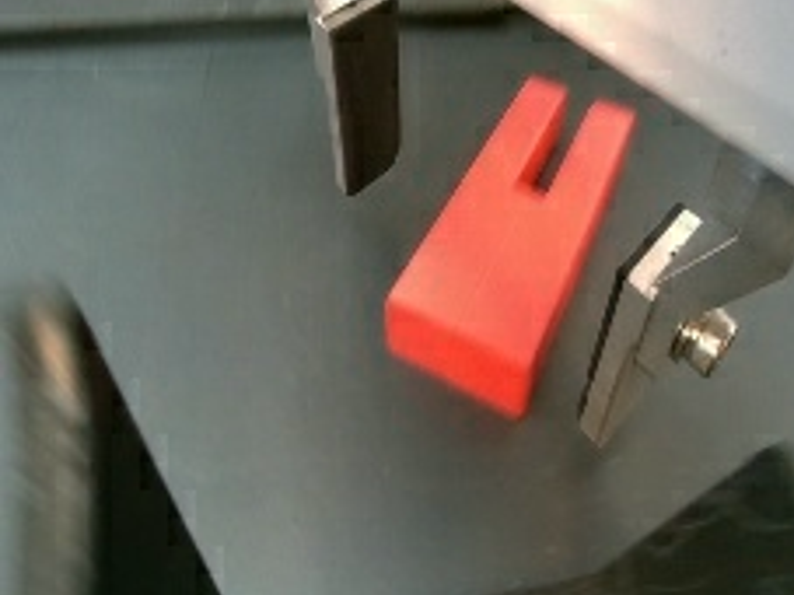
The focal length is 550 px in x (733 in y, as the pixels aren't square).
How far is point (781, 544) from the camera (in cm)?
8.8
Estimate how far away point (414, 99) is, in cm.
21.8
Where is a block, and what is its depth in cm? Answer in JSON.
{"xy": [477, 309], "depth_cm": 13.8}
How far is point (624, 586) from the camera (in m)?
0.11
